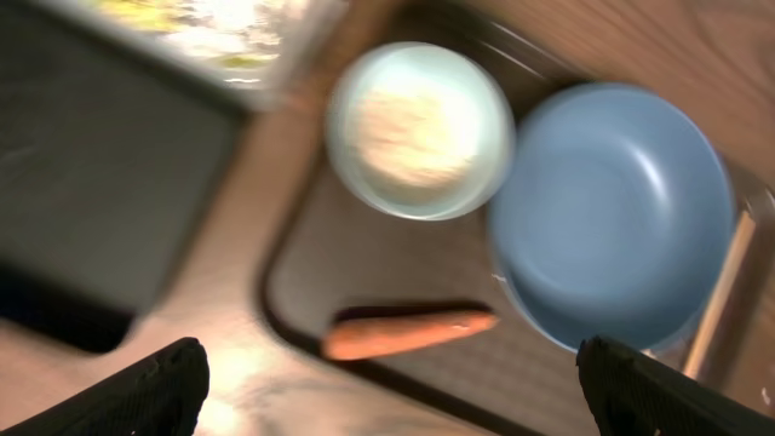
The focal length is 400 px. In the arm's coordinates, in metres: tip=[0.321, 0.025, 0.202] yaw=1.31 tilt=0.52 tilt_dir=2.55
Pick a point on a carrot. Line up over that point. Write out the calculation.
Carrot: at (367, 338)
Where the gripper would land: (338, 271)
Offset right in the image ≈ 0.019 m
Offset up in the image ≈ -0.045 m
Image right, in the arm's axes = (cos(yaw), sin(yaw)) = (cos(1.31), sin(1.31)) = (0.258, 0.966)
Image up, in the arm's axes = (-sin(yaw), cos(yaw)) = (-0.966, 0.258)
Move = offset right * image right + offset up * image up = 0.019 * (0.258, 0.966) + (-0.045) * (-0.966, 0.258) = (0.048, 0.007) m
Goal = tip + move = (0.321, 0.025) + (0.048, 0.007) = (0.369, 0.032) m
Length of the move = sqrt(0.048^2 + 0.007^2) = 0.049 m
Lined up to begin with (within 0.02 m)? 0.049 >= 0.02, so no
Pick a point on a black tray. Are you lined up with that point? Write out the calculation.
Black tray: at (361, 258)
Where the gripper would land: (338, 271)
Offset right in the image ≈ 0.017 m
Offset up in the image ≈ 0.010 m
Image right, in the arm's axes = (cos(yaw), sin(yaw)) = (cos(1.31), sin(1.31)) = (0.258, 0.966)
Image up, in the arm's axes = (-sin(yaw), cos(yaw)) = (-0.966, 0.258)
Move = offset right * image right + offset up * image up = 0.017 * (0.258, 0.966) + 0.010 * (-0.966, 0.258) = (-0.005, 0.019) m
Goal = tip + move = (0.321, 0.025) + (-0.005, 0.019) = (0.316, 0.044) m
Length of the move = sqrt((-0.005)^2 + 0.019^2) = 0.01965 m
Lined up (within 0.02 m)? 0.01965 < 0.02, so yes
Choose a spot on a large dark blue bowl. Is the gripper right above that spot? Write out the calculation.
Large dark blue bowl: at (612, 206)
Where the gripper would land: (338, 271)
Offset right in the image ≈ 0.232 m
Offset up in the image ≈ 0.055 m
Image right, in the arm's axes = (cos(yaw), sin(yaw)) = (cos(1.31), sin(1.31)) = (0.258, 0.966)
Image up, in the arm's axes = (-sin(yaw), cos(yaw)) = (-0.966, 0.258)
Move = offset right * image right + offset up * image up = 0.232 * (0.258, 0.966) + 0.055 * (-0.966, 0.258) = (0.007, 0.238) m
Goal = tip + move = (0.321, 0.025) + (0.007, 0.238) = (0.328, 0.263) m
Length of the move = sqrt(0.007^2 + 0.238^2) = 0.238 m
Lined up (within 0.02 m)? 0.238 >= 0.02, so no
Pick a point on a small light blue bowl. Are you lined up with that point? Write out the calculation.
Small light blue bowl: at (407, 66)
Where the gripper would land: (338, 271)
Offset right in the image ≈ 0.045 m
Offset up in the image ≈ 0.150 m
Image right, in the arm's axes = (cos(yaw), sin(yaw)) = (cos(1.31), sin(1.31)) = (0.258, 0.966)
Image up, in the arm's axes = (-sin(yaw), cos(yaw)) = (-0.966, 0.258)
Move = offset right * image right + offset up * image up = 0.045 * (0.258, 0.966) + 0.150 * (-0.966, 0.258) = (-0.133, 0.082) m
Goal = tip + move = (0.321, 0.025) + (-0.133, 0.082) = (0.188, 0.107) m
Length of the move = sqrt((-0.133)^2 + 0.082^2) = 0.156 m
Lined up (within 0.02 m)? 0.156 >= 0.02, so no
